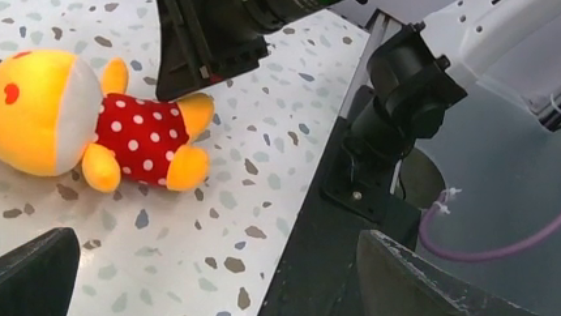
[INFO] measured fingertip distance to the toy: 0.256 metres
